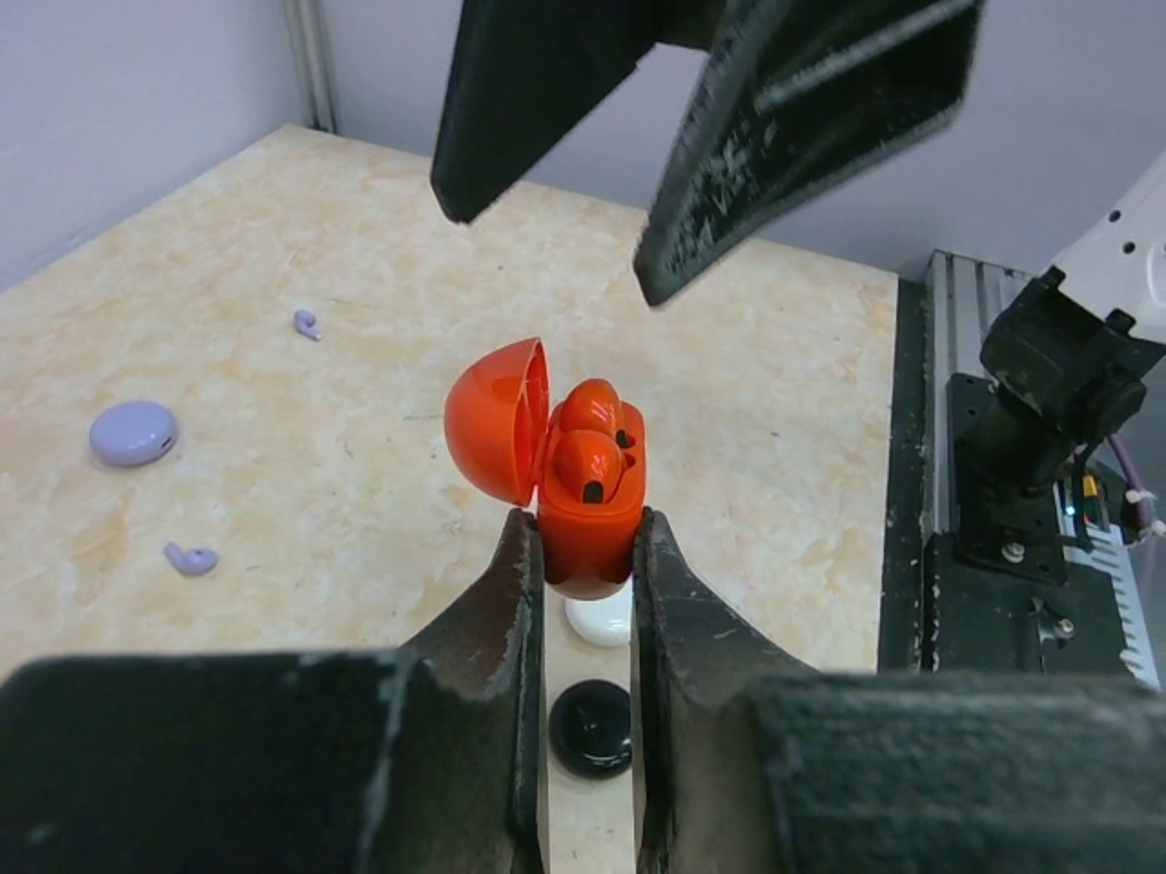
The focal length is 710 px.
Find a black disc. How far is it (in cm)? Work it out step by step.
Position in the image: (593, 711)
Edges: (588, 681), (592, 778)
Size in the image = √((592 − 588)² + (778 − 681)²) = 97 px
True size ≈ 4.5 cm
Depth = focal length × true size / size in the image = 710 × 4.5 / 97 = 32.9 cm
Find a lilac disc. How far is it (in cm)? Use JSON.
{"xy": [135, 432], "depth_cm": 45.5}
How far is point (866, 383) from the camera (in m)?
0.586
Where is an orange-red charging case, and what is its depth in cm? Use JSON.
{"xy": [503, 432], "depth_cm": 12.4}
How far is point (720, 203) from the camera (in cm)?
12.3
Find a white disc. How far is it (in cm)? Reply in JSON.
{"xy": [602, 619], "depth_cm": 39.1}
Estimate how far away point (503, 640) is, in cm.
8.3
